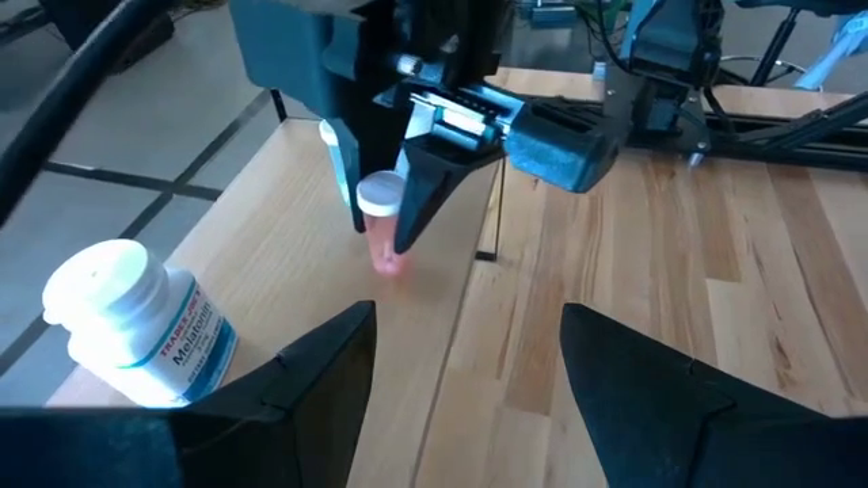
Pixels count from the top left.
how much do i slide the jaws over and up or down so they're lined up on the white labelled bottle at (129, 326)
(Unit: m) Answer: left 0.132 meters, down 0.032 meters
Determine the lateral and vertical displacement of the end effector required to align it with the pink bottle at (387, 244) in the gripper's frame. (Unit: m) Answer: left 0.039 meters, down 0.028 meters
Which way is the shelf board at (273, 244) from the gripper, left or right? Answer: left
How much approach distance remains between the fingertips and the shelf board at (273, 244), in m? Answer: 0.179 meters
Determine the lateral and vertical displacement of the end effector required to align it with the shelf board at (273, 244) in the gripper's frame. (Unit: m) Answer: left 0.120 meters, down 0.043 meters
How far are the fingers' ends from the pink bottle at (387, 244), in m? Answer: 0.147 meters
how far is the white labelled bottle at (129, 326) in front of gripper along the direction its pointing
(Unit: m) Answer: 0.054 meters
